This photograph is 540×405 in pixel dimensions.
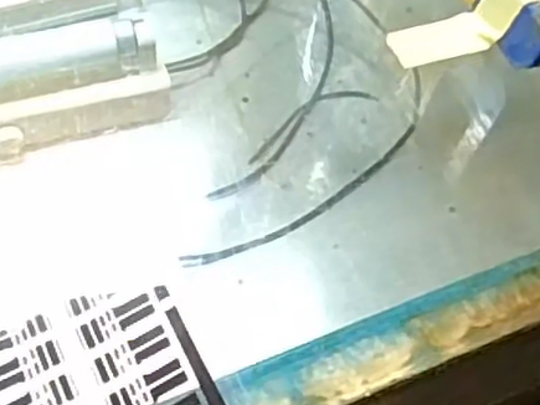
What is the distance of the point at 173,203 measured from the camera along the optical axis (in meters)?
0.475

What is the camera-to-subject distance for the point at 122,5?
554mm

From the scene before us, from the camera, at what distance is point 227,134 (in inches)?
20.07

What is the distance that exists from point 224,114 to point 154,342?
289mm

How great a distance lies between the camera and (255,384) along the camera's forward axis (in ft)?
0.854

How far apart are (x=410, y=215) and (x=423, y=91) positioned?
94mm

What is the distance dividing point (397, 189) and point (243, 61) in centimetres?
13.8

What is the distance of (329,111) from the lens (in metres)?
0.532

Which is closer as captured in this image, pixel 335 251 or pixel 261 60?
pixel 335 251

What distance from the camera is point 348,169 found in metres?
0.507

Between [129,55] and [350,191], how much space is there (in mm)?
160

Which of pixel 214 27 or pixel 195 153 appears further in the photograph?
pixel 214 27

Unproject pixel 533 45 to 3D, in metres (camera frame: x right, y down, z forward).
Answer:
(0.105, -0.064, 0.324)

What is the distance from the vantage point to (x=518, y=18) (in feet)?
1.078

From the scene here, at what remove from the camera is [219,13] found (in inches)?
22.26

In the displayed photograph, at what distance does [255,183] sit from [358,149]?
74 millimetres

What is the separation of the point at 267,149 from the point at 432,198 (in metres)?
0.107

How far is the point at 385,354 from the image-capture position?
273 millimetres

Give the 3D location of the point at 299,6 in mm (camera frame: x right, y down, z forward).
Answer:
(22, -145, 579)

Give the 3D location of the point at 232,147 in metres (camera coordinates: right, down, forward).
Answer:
(-0.024, -0.036, 0.505)
